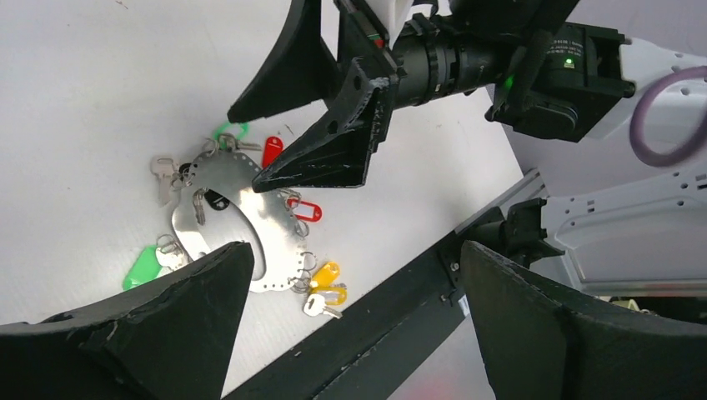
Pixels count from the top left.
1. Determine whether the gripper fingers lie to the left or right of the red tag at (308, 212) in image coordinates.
right
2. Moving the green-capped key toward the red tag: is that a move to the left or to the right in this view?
right
